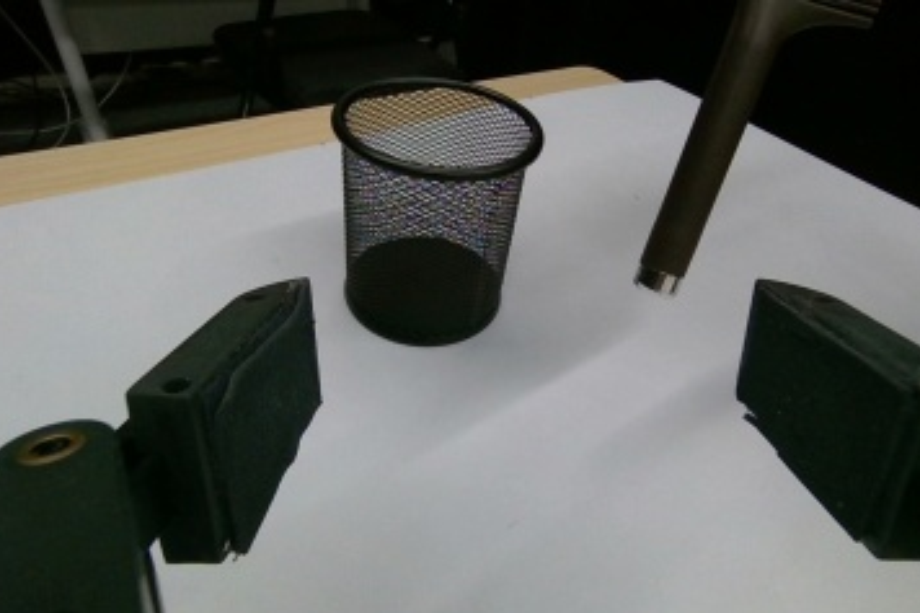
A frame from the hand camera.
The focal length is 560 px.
Q: Could you tell me the width of the cup in millimeters? Tell me briefly.
A: Maybe 74 mm.
Q: Depth of the cup from the viewer in millimeters? Tell me briefly.
A: About 278 mm.
Q: What would the cup measure tip to tip in millimeters? Tell me briefly.
A: Estimated 125 mm.
